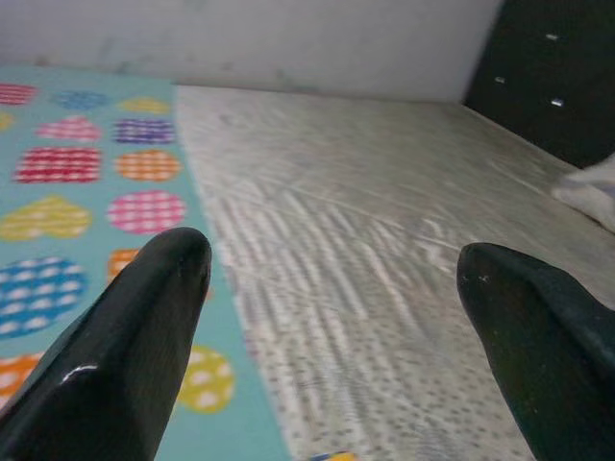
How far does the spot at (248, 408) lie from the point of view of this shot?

42.0 centimetres.

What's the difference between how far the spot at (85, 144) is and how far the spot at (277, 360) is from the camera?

33.4 centimetres.

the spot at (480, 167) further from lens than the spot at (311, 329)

Yes.

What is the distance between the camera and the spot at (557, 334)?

6.6 centimetres.

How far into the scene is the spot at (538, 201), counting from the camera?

103.1 centimetres.

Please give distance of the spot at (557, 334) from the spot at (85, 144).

93.1 centimetres.

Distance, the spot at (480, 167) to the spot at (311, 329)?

85.8 centimetres.

